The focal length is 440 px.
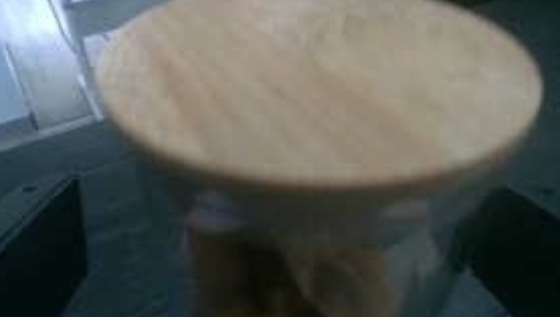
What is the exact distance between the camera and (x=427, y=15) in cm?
8.6

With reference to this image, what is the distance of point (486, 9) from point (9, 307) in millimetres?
339

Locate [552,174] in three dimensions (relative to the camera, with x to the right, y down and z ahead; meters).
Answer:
(0.107, 0.006, 0.182)

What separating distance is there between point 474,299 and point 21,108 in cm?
182.2

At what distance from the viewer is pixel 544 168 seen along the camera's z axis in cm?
18.5

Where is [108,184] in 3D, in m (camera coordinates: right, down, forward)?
(-0.069, 0.011, 0.169)

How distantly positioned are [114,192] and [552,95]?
0.697 feet

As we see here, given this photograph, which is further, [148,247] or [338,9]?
[148,247]

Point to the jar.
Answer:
(318, 124)

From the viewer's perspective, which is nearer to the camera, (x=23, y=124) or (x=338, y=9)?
(x=338, y=9)

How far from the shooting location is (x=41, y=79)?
1.918 metres

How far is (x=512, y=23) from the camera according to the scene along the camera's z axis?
299 millimetres

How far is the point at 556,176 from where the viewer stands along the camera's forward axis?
18.1 cm

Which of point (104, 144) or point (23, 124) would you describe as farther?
point (23, 124)

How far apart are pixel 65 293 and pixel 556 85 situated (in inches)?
9.72

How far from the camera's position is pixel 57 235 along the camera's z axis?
79 mm

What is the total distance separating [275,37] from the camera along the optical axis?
77mm

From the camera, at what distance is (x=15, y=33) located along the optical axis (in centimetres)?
232.7
